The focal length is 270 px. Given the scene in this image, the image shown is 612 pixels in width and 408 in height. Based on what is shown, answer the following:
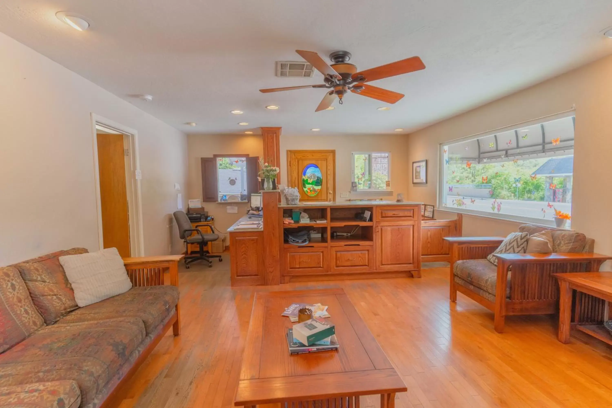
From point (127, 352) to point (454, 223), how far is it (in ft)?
14.7

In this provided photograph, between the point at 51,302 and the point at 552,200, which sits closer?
the point at 51,302

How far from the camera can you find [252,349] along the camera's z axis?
4.86ft

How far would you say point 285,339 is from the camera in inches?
62.5

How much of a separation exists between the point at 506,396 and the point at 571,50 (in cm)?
277

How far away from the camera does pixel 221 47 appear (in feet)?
7.10

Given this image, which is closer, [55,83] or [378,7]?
[378,7]

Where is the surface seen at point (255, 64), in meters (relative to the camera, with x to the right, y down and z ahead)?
(-0.46, -1.26, 2.46)

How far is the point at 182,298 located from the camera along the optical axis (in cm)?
332

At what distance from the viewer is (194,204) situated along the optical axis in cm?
573

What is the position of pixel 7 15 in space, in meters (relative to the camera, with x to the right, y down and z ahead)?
(-1.87, -1.18, 1.71)

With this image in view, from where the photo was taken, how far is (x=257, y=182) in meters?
5.91

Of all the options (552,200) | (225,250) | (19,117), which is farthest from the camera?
(225,250)

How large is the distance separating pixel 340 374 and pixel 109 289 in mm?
1909

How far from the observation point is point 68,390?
1.18 m

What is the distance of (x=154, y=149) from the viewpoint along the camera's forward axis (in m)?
4.24

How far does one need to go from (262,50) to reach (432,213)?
164 inches

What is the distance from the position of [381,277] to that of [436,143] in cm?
285

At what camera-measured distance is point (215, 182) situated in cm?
586

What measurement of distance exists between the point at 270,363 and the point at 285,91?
2.66 meters

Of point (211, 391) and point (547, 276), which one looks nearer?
point (211, 391)

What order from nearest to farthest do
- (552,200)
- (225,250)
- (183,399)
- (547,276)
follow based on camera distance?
1. (183,399)
2. (547,276)
3. (552,200)
4. (225,250)

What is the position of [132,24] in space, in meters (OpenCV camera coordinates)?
(-1.17, -1.21, 1.84)
